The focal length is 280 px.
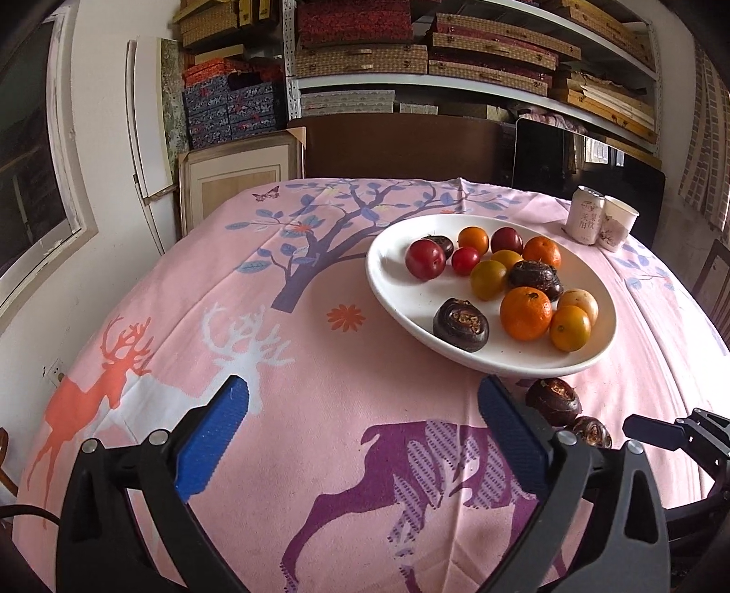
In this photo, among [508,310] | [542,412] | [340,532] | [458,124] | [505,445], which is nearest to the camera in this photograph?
[505,445]

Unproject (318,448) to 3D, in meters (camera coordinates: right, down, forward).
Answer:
(-0.028, 0.091, 0.151)

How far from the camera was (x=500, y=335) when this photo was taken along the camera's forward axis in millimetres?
209

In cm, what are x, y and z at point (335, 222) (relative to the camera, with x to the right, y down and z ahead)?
(-4.2, -10.5, 39.3)

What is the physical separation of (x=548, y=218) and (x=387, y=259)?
376 millimetres

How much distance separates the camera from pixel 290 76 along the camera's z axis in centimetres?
87.5

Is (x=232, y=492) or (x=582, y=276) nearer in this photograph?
(x=232, y=492)

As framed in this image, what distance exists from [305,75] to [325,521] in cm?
128.3

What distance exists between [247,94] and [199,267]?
3.836ft

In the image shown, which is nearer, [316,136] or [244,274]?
[244,274]

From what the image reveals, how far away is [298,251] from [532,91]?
1.194m

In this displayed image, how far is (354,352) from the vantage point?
211mm

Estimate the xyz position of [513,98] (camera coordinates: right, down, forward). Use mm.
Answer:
(616, -820, 838)

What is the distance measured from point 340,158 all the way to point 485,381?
3.716 ft

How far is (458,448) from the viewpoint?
148mm

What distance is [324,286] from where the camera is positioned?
0.275m

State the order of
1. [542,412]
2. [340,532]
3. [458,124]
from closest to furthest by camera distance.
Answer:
[340,532]
[542,412]
[458,124]

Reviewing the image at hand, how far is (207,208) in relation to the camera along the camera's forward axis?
111.7cm

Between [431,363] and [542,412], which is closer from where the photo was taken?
[542,412]

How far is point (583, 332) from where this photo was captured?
169 mm

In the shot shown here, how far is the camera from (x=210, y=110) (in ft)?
3.313

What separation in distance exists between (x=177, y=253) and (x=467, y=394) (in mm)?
392

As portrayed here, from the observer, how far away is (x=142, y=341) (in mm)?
204
